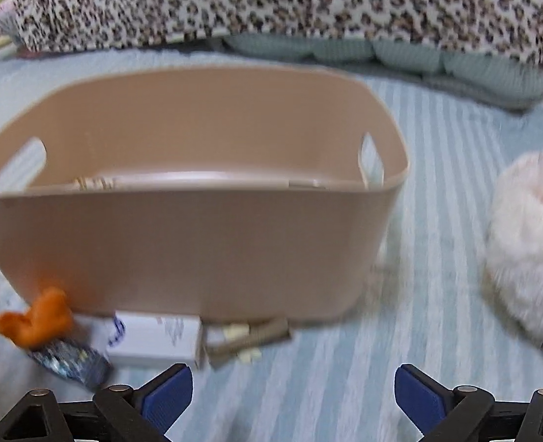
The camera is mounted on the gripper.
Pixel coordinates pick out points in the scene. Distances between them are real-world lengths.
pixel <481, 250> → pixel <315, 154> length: 17.9 centimeters
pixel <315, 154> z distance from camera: 34.8 centimeters
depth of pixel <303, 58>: 69.3 centimeters
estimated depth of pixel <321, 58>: 68.8 centimeters
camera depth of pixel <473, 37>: 52.1 centimeters
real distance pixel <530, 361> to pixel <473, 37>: 55.8 centimeters
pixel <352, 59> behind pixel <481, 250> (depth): 39.6 centimeters
